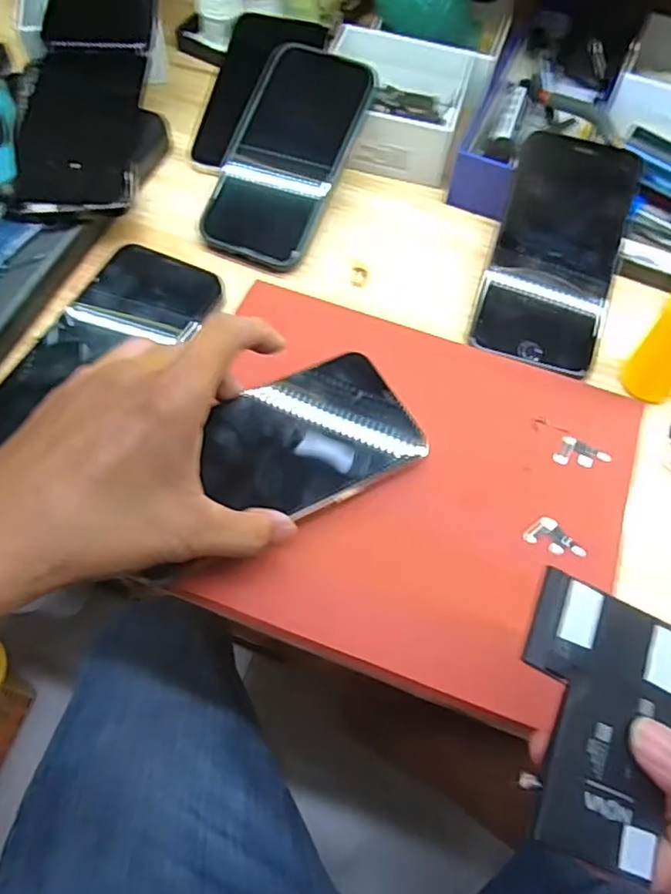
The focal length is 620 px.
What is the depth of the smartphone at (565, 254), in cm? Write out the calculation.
Opposite edges: (584, 139), (526, 362)
Real size across the view ≈ 14.5 cm
Apparent size = √((584 - 526)² + (362 - 139)²) = 230 px
Depth = focal length × real size / apparent size = 620 × 14.5 / 230 = 39.1 cm
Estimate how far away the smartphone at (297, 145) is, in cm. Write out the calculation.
Opposite edges: (330, 53), (243, 260)
Real size across the view ≈ 14.8 cm
Apparent size = √((330 - 243)² + (260 - 53)²) = 225 px
Depth = focal length × real size / apparent size = 620 × 14.8 / 225 = 40.8 cm
